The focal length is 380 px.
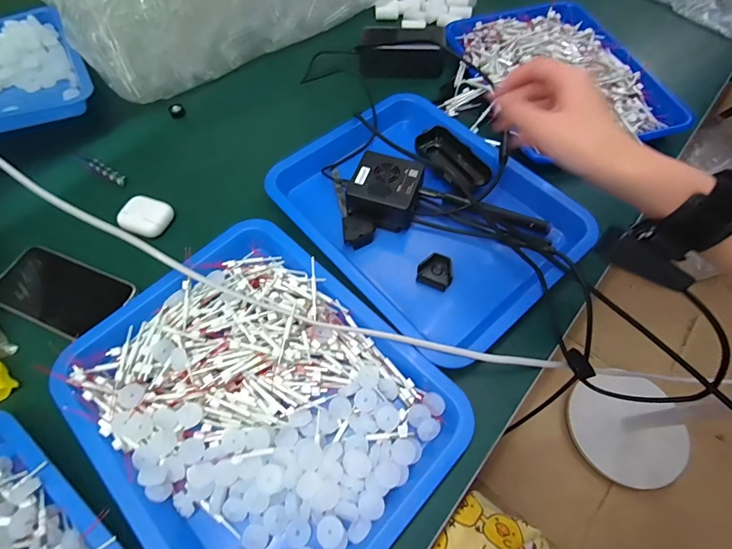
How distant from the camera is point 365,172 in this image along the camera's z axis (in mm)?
442

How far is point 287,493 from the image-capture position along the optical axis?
316 millimetres

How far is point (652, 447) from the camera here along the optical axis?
0.958 metres

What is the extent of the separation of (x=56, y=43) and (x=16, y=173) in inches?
18.72

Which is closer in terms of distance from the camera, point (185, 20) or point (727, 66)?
point (185, 20)

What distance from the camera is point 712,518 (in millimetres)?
905

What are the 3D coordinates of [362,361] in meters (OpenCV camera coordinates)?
(-0.004, 0.087, 0.374)

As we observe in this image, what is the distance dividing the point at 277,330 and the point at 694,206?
1.177 ft

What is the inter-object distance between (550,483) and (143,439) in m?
1.063

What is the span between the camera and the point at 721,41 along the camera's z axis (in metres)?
0.649

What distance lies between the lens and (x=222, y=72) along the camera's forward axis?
59.9cm

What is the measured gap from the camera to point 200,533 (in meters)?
0.314

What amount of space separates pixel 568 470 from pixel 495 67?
1.016 metres

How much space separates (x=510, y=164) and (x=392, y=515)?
40.1 cm

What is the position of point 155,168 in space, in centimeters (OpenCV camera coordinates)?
(-29.9, -15.0, 53.4)

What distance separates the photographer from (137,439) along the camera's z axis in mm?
337

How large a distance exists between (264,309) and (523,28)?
1.940 feet

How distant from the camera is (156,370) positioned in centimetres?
36.8

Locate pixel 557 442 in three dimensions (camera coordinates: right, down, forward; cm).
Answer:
(53.2, 46.7, 104.2)

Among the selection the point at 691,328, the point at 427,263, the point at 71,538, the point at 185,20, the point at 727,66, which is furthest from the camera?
the point at 691,328

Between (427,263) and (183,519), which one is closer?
(183,519)

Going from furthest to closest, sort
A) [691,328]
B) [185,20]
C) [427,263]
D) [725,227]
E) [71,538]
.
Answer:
[691,328] → [185,20] → [427,263] → [71,538] → [725,227]
